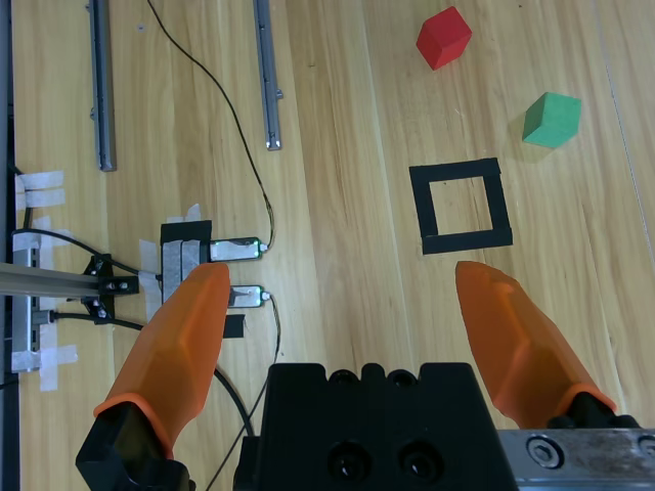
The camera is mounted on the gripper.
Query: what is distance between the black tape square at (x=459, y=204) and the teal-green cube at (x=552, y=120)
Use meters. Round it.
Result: Close to 0.13 m.
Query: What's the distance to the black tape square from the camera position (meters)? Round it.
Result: The camera is 0.45 m from the black tape square.
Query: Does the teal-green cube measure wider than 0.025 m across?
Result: yes
